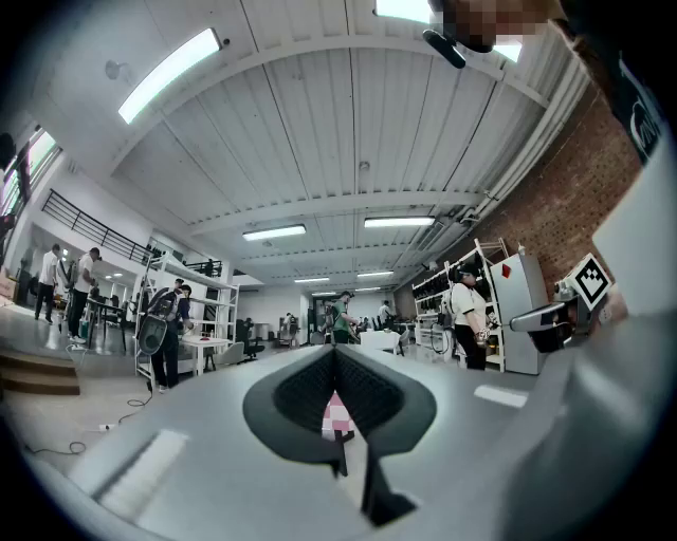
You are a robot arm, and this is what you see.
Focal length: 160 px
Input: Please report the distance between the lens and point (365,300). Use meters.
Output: 5.89
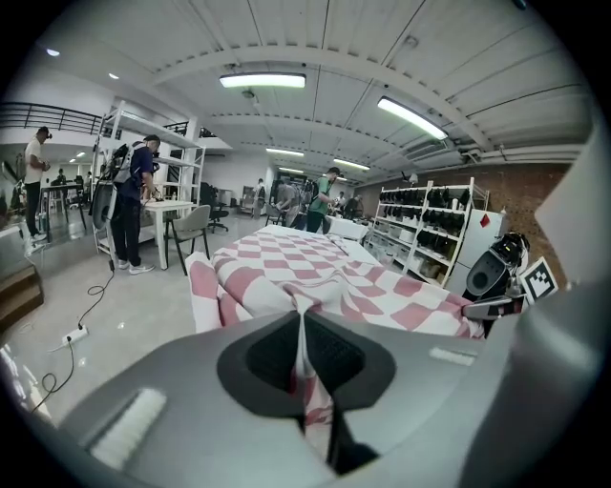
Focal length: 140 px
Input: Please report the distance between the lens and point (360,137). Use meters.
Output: 2.96
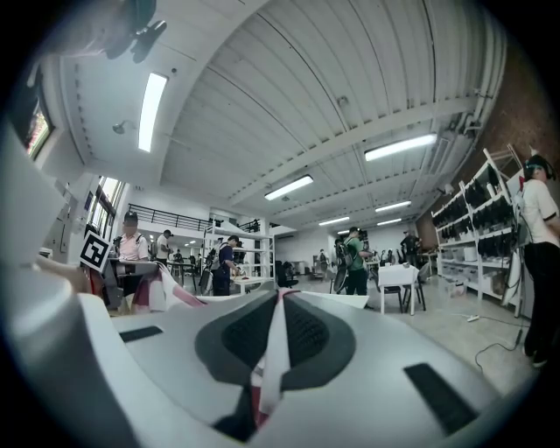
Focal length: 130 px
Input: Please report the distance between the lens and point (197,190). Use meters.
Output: 3.16
